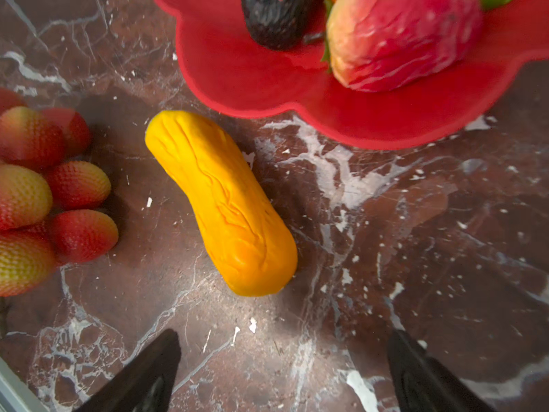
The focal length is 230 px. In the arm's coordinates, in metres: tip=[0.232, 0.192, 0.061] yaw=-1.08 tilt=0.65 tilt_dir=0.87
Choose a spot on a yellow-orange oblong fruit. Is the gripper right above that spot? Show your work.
Yellow-orange oblong fruit: pixel (222, 203)
Where the gripper would land: (302, 303)
Offset right in the picture: about -0.032 m
Offset up in the picture: about 0.056 m
Picture right, in the arm's axes = (cos(yaw), sin(yaw)) = (cos(-1.08), sin(-1.08)) = (0.471, -0.882)
Picture up, in the arm's axes = (-sin(yaw), cos(yaw)) = (0.882, 0.471)
Move = offset right * picture right + offset up * picture up = -0.032 * (0.471, -0.882) + 0.056 * (0.882, 0.471) = (0.034, 0.055) m
Goal = tip + move = (0.232, 0.192) + (0.034, 0.055) = (0.266, 0.247) m
Distance to move = sqrt(0.034^2 + 0.055^2) = 0.065 m
Lined up (within 0.02 m)? 0.065 >= 0.02, so no
